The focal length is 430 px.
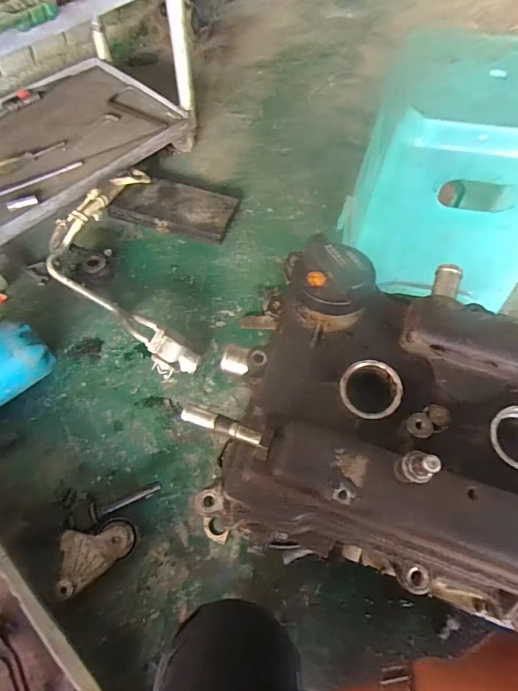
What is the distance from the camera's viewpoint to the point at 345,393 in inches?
10.18

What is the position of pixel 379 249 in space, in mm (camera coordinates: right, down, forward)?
(225, -179, 798)

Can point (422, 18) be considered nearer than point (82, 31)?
No

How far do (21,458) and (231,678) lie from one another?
0.632 m

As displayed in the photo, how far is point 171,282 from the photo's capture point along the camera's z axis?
1.030 meters

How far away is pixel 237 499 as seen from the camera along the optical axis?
270 millimetres

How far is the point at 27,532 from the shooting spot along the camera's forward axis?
2.399 ft

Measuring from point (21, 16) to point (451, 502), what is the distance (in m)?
0.906

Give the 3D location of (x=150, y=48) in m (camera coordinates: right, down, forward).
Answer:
(-0.385, -1.050, 1.514)

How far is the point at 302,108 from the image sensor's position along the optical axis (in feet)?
4.468

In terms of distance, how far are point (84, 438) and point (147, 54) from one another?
1397 mm

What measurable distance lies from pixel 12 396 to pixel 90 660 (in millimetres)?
481

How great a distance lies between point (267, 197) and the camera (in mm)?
1171

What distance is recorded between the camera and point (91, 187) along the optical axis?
104.3 cm

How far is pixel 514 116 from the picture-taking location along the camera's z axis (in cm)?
60.5

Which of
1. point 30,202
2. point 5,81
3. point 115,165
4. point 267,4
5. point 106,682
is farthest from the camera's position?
point 267,4

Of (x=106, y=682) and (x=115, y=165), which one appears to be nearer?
(x=106, y=682)

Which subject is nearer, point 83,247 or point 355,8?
point 83,247

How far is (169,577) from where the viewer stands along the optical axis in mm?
706

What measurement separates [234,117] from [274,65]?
28.5cm

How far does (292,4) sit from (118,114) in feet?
3.301

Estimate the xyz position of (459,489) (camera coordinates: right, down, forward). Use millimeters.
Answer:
(103, 74, 219)

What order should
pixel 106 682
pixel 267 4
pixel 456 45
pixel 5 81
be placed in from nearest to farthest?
pixel 106 682 → pixel 456 45 → pixel 5 81 → pixel 267 4
